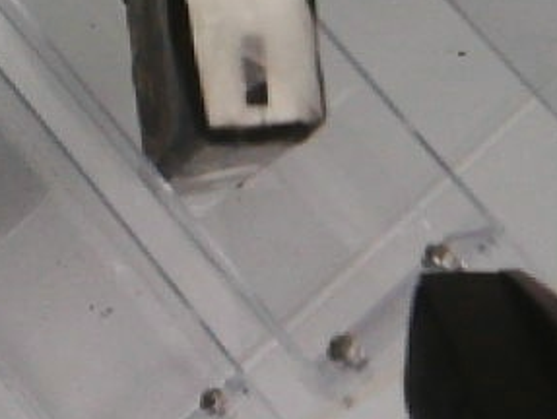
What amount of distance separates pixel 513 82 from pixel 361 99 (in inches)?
2.17

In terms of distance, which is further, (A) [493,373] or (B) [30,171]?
(B) [30,171]

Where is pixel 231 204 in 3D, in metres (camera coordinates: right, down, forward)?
(-0.015, -0.001, 0.311)

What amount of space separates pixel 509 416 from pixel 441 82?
25.0 cm

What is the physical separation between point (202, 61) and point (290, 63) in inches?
0.58

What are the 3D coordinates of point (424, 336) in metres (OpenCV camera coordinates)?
(0.016, 0.014, 0.113)

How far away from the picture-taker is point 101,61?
305 millimetres

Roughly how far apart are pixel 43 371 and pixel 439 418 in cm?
20.3

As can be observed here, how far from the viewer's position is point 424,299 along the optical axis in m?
0.11

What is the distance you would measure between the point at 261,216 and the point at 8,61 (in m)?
0.10

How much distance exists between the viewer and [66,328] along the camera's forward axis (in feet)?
0.96

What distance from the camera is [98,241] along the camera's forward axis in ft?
0.98

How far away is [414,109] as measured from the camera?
1.081 ft

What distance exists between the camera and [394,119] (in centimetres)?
32.0

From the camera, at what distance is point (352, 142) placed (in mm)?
321

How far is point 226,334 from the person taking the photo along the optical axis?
30.2cm

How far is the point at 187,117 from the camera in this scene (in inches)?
6.51

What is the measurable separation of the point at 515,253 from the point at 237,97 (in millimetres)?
192

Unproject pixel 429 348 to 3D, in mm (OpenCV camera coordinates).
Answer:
(16, 15, 110)
